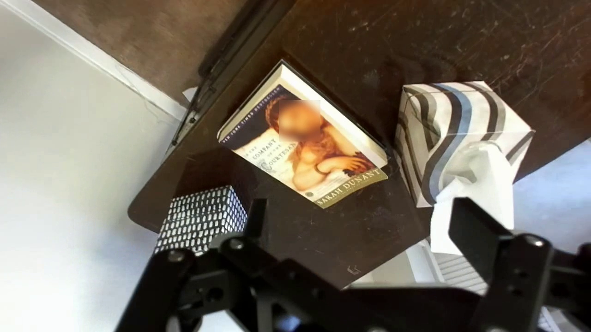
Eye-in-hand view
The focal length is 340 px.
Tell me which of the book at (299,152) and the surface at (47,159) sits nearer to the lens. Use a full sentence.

Of the book at (299,152) and the surface at (47,159), the one in front from the camera's view is the book at (299,152).

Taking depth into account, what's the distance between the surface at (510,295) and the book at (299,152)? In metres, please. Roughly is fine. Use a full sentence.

The book at (299,152) lies at a distance from the surface at (510,295) of about 0.39 m.

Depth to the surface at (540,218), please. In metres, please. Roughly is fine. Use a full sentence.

From where the picture was taken, the surface at (540,218) is about 1.86 m away.

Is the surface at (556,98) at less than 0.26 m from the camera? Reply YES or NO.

NO.

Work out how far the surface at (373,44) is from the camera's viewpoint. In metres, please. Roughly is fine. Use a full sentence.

Seen from the camera, the surface at (373,44) lies at a depth of 0.44 m.

